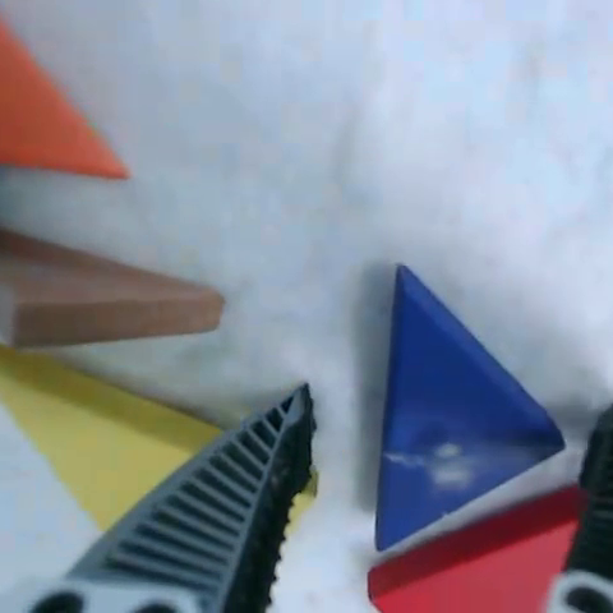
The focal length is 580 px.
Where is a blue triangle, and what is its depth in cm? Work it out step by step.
Pixel: (462, 431)
Endpoints: (386, 407), (550, 420)
Span in the image = √((550 − 386)² + (420 − 407)²) = 165 px
Physical span ≈ 2.9 cm
Distance = focal length × physical span ÷ span in the image = 580 × 2.9 ÷ 165 = 10.2 cm
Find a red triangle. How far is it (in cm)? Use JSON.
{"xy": [0, 111], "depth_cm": 7.6}
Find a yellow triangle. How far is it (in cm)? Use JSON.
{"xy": [110, 443], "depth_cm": 10.9}
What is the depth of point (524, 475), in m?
0.121
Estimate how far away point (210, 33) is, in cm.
8.0
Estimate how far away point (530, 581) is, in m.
0.126
